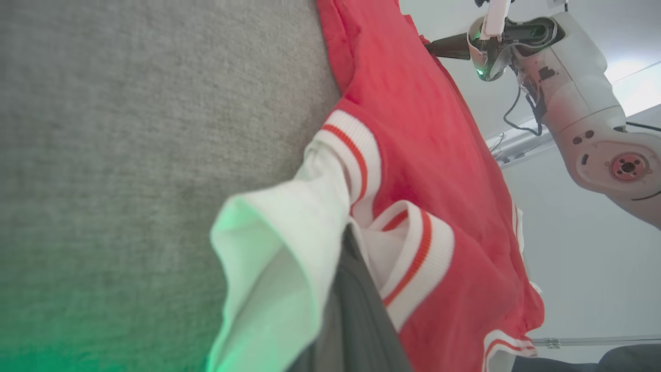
The camera sees the spot at pixel (x=158, y=151) at a depth of 0.065 m.
Of the spot at pixel (x=200, y=30) and the spot at pixel (x=108, y=154), nearest the camera position is the spot at pixel (x=108, y=154).
The distance from the camera to the spot at pixel (x=188, y=97) is 0.073 m.
The spot at pixel (x=188, y=97) and the spot at pixel (x=205, y=183) sit about 0.025 m from each other.
